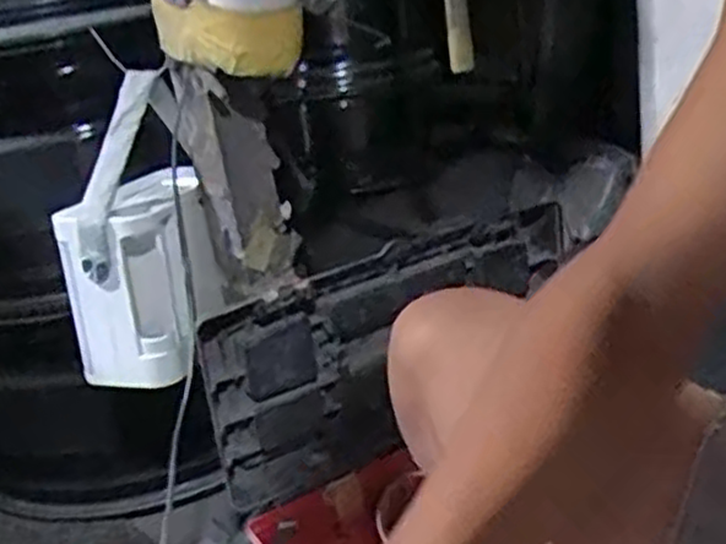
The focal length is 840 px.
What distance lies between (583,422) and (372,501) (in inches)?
18.86

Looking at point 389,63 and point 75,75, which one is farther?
point 389,63

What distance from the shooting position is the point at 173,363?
0.741 meters

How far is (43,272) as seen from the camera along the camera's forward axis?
3.123 feet

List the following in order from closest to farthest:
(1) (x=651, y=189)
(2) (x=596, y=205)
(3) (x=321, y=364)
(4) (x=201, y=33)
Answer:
(1) (x=651, y=189) < (4) (x=201, y=33) < (3) (x=321, y=364) < (2) (x=596, y=205)

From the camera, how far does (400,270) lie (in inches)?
32.27

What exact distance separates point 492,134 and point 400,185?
256mm

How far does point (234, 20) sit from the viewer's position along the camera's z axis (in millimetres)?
652

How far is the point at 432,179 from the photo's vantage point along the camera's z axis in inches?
74.15

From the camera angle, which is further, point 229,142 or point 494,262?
point 494,262

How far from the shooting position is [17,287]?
960 mm

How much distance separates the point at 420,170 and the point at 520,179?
45.0 centimetres

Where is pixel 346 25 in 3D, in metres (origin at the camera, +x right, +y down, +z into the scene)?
(-0.032, -0.485, 1.654)

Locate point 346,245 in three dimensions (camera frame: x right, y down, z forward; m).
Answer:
(-0.035, -0.057, 1.816)

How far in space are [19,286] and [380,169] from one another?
3.274 feet

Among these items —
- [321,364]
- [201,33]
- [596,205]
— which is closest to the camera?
[201,33]

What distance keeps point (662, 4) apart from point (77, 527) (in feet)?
2.920

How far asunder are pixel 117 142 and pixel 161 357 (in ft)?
0.615

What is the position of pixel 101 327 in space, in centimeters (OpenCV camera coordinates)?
(-22.4, 4.8, 72.3)

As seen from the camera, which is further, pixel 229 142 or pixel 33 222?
pixel 33 222

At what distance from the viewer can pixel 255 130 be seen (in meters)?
0.726

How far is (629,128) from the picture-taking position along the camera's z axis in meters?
1.470

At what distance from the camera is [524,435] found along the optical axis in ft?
1.288
